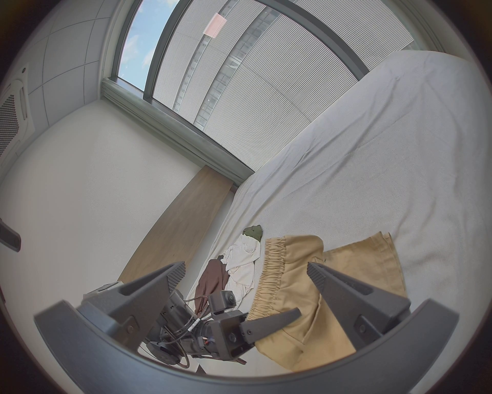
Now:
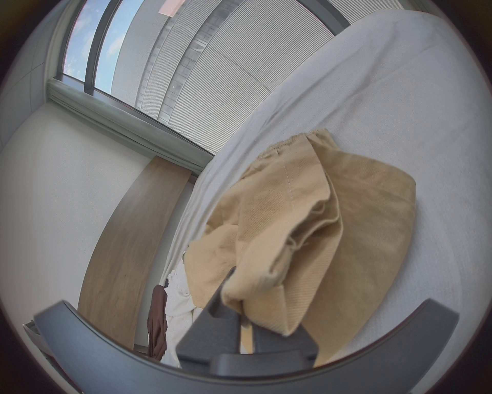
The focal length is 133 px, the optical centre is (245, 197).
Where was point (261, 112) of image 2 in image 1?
[297, 145]
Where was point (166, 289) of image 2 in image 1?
[222, 259]
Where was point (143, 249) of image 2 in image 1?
[192, 237]
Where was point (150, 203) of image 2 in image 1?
[200, 202]
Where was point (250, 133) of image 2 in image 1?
[290, 160]
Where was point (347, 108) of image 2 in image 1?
[343, 161]
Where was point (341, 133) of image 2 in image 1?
[337, 173]
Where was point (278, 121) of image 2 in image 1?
[311, 159]
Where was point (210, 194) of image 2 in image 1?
[261, 199]
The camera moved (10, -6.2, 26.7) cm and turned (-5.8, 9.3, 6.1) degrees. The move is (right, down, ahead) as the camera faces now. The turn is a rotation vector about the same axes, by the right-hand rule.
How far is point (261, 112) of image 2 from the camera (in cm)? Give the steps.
Match in image 1: (297, 145)
Lens distortion: too large to triangulate
Estimated depth ~ 54.5 cm
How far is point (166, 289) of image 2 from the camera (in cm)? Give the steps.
Match in image 1: (222, 259)
Lens distortion: too large to triangulate
Estimated depth ~ 38.3 cm
